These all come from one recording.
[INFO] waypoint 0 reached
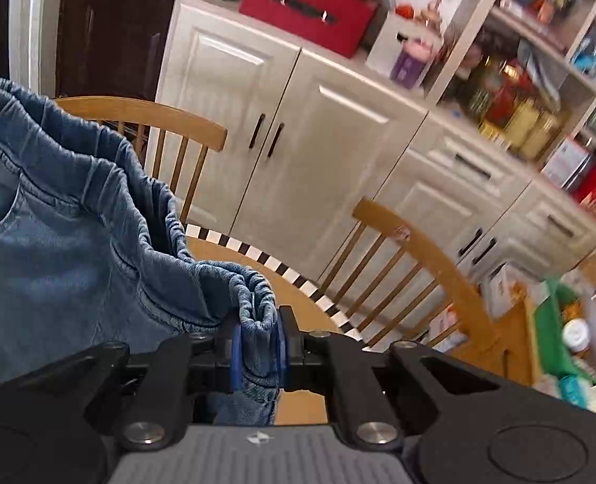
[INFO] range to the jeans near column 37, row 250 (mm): 166
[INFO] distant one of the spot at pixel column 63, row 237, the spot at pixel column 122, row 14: spot at pixel column 122, row 14
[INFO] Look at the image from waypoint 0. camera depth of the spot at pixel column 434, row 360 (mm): 85
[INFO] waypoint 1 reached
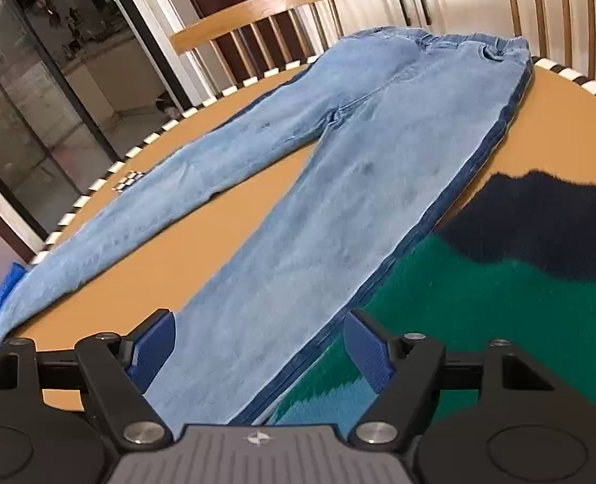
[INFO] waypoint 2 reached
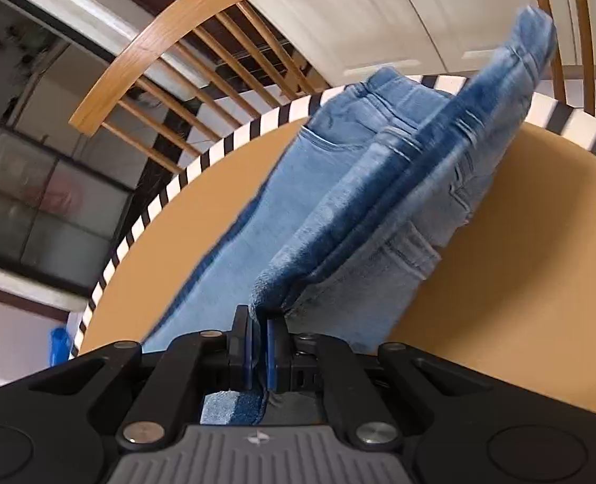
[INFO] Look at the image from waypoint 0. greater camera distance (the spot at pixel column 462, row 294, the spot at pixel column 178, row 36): spot at pixel column 178, row 36
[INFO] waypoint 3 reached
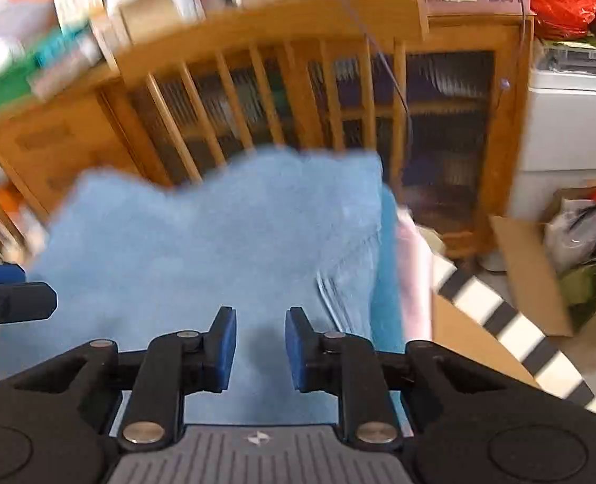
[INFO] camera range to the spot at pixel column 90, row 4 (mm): 617
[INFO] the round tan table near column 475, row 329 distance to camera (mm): 250
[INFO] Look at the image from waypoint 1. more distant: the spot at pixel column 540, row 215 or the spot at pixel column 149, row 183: spot at pixel column 149, row 183
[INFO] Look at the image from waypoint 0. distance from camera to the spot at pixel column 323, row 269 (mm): 1536
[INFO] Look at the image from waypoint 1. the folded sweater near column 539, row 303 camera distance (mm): 202
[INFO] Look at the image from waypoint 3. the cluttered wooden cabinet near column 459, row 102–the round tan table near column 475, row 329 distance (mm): 526
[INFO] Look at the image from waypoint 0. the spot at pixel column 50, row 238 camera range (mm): 166
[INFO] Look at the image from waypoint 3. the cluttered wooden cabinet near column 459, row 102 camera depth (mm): 640
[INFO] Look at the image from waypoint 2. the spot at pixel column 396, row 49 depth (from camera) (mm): 1040
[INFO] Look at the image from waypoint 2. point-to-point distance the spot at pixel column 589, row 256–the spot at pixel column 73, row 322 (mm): 1847
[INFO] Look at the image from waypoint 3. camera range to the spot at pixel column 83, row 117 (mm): 684
